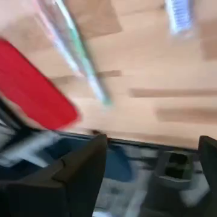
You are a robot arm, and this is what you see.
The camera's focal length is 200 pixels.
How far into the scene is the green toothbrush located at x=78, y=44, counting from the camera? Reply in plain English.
240 millimeters or so.

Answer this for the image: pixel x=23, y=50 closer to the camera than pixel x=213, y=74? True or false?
false

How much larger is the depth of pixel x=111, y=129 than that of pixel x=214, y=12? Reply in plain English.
My estimate is 208 millimeters.

